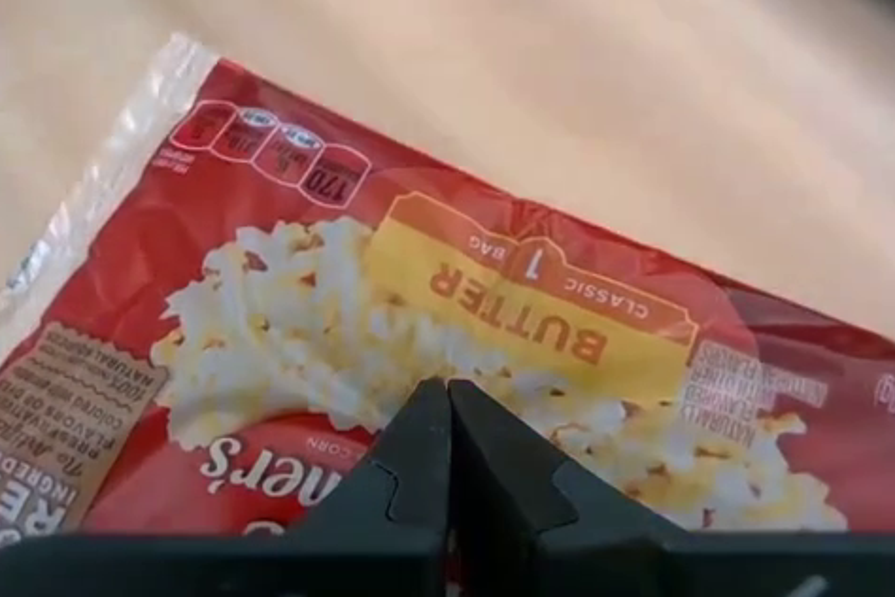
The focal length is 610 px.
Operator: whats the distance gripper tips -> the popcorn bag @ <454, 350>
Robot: From the end effector fingertips to the popcorn bag @ <454, 350> it is 1.0 cm.
